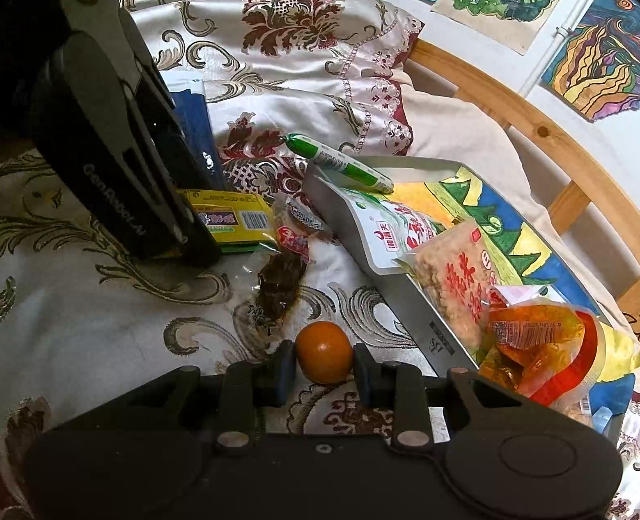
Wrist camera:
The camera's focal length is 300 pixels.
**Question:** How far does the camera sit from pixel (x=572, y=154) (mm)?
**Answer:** I'd say 332 mm.

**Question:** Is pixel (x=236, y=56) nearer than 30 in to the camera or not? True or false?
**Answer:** True.

